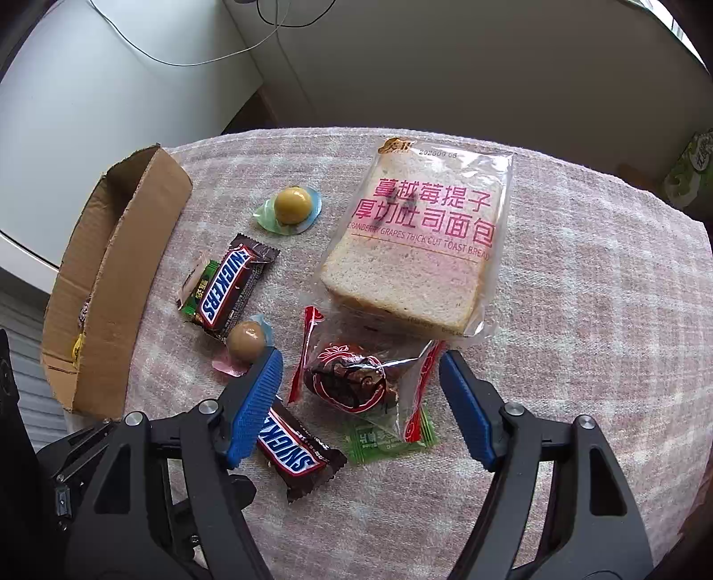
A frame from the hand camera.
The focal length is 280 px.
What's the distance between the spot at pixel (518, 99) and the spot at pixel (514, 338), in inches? I'd say 22.0 in.
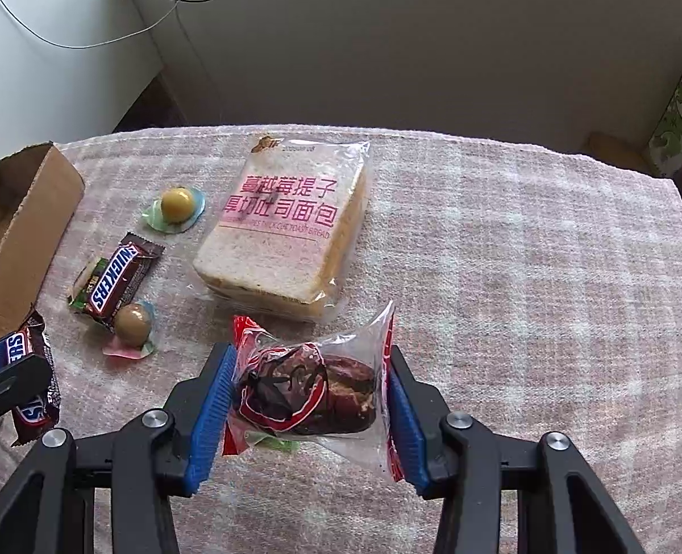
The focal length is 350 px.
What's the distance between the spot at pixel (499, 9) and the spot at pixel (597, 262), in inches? I'd say 18.9 in.
